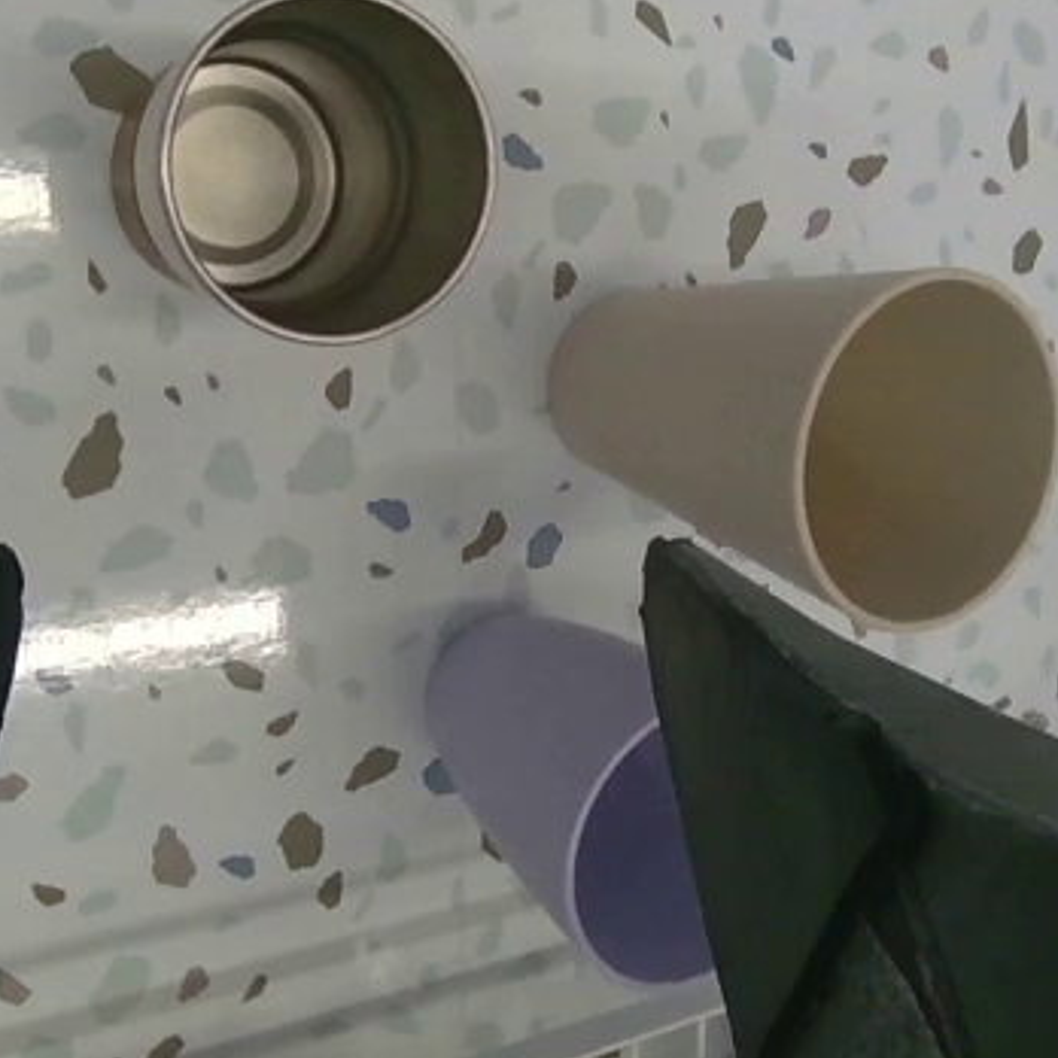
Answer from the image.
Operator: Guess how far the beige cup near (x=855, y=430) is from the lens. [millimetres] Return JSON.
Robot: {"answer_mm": 339}
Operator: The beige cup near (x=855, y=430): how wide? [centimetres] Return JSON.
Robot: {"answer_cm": 7.4}
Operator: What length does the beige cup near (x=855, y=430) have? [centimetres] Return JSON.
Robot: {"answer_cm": 13.5}
